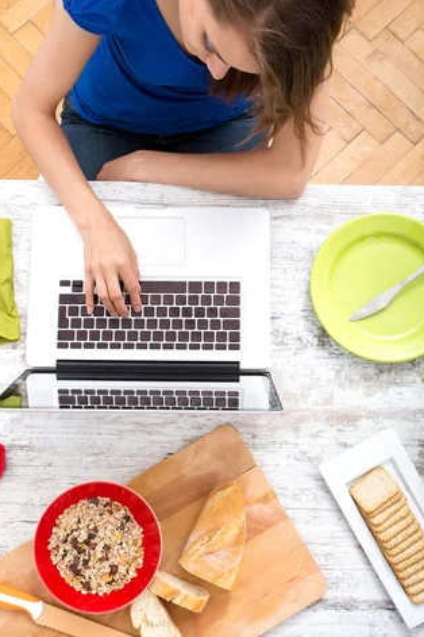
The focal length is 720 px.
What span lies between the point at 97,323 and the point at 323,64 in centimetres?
47

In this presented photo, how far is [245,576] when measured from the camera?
107cm

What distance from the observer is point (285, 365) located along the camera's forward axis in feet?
3.60

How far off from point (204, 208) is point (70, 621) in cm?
64

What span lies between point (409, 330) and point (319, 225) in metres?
0.21

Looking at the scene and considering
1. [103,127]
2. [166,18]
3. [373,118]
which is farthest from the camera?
[373,118]

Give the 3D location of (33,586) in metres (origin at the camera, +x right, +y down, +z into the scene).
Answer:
(-0.27, 0.40, 1.06)

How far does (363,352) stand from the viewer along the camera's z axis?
1.07 meters

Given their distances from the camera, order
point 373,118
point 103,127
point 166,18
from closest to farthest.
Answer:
point 166,18
point 103,127
point 373,118

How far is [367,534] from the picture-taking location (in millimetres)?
1069

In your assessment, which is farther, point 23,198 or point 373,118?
point 373,118

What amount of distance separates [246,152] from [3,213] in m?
0.39

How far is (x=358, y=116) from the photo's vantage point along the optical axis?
1.83 metres

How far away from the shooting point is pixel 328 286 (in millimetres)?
1098

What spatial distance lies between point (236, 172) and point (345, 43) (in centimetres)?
91

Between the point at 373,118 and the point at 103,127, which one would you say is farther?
the point at 373,118

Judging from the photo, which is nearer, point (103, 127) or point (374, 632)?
point (374, 632)

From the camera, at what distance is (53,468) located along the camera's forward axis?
42.6 inches

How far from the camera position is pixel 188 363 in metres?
1.04

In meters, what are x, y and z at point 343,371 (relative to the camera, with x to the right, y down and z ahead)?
(0.20, 0.08, 1.10)

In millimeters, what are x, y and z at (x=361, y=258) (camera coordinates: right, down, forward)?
(229, -91, 1112)

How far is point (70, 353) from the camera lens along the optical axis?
1.05m

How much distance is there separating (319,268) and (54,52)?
503mm
